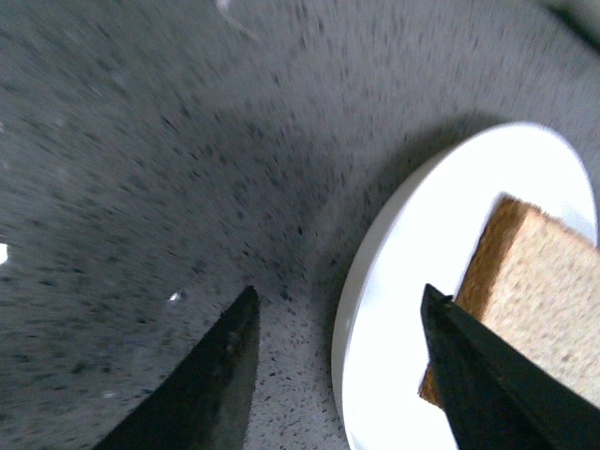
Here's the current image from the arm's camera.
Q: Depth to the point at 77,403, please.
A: 10.1 centimeters.
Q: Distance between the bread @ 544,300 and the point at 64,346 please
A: 19.3 centimeters.
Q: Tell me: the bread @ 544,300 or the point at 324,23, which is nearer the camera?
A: The point at 324,23.
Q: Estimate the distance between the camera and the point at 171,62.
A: 10.4 centimeters.
